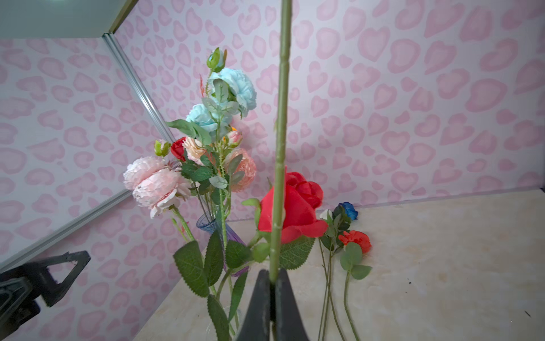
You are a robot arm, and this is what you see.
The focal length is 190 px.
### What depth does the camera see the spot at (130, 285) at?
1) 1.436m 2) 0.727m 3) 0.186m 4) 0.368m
2)

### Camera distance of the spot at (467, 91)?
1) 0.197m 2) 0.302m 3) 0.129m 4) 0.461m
4)

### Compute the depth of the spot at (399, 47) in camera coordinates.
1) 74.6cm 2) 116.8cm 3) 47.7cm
3)

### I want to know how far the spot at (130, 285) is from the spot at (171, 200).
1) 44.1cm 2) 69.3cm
2)

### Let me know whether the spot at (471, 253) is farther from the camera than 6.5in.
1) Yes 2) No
1)

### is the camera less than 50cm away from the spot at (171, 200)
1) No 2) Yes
2)

